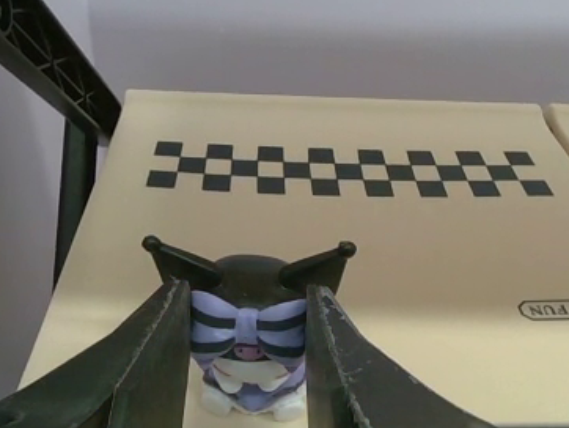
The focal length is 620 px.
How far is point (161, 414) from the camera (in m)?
0.098
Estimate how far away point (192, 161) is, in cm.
28.4
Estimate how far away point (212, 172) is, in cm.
27.9
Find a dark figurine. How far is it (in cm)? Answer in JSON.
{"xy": [249, 298], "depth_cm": 14.8}
